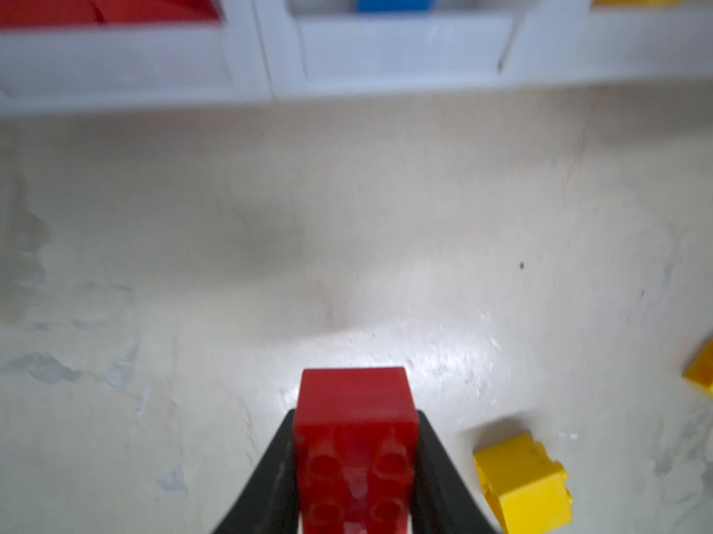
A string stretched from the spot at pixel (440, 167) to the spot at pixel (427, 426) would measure 132 mm.
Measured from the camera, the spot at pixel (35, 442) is 173 mm away.
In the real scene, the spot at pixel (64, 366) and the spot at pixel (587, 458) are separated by 325 mm, point to point.
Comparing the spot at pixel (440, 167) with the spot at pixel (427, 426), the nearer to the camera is the spot at pixel (427, 426).
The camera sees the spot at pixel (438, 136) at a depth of 169 mm.
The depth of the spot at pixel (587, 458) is 202 mm.
